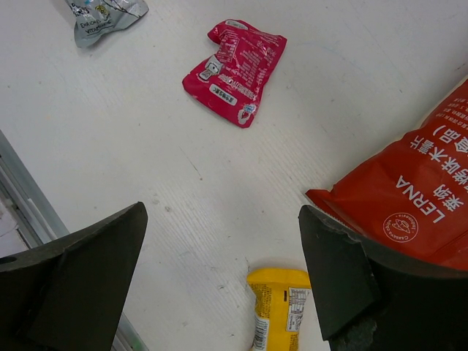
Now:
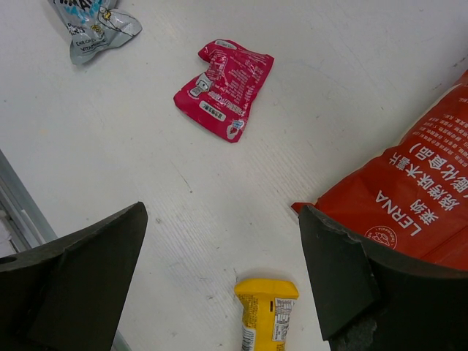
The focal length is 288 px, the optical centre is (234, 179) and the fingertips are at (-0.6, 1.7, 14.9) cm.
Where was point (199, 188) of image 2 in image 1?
[210, 175]
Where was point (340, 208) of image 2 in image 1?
[357, 194]
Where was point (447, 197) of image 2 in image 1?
out of view
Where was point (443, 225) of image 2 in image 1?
out of view
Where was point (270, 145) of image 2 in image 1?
[282, 130]
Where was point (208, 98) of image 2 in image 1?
[219, 81]
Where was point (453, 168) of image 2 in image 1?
out of view
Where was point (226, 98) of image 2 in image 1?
[237, 81]
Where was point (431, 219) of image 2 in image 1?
[455, 205]
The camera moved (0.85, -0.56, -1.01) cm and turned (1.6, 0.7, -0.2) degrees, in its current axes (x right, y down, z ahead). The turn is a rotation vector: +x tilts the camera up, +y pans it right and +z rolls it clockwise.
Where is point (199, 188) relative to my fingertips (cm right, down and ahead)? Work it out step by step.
Match in image 1: (210, 175)
Lens distortion: small
Corrected for the turn = (210, 175) rotated by (-1.6, -0.7, 0.2) degrees = (206, 183)
Shift in x = 206 - 199 = 7 px, too small to triangulate
Estimated depth: about 31.2 cm
Right of the camera = (x - centre x) * depth / focal length = (199 - 234) * 31.2 / 288 = -3.8 cm
Down from the camera = (y - centre y) * depth / focal length = (188 - 179) * 31.2 / 288 = 1.0 cm
From the fingertips = (right, down, depth) - fingertips = (-3.8, 1.0, 31.2) - (-0.6, 1.7, 14.9) = (-3.2, -0.7, 16.3) cm
If I closed now, would that point be between the fingertips? no
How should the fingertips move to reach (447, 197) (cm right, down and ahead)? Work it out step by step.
Match in image 1: out of view, so can't triangulate
Estimated depth: about 22.2 cm
Right of the camera: about 16.8 cm
Down from the camera: about 1.3 cm
From the fingertips = (right, down, depth) - fingertips = (16.8, 1.3, 22.2) - (-0.6, 1.7, 14.9) = (17.4, -0.4, 7.3) cm
If I closed now, would that point be between the fingertips? no
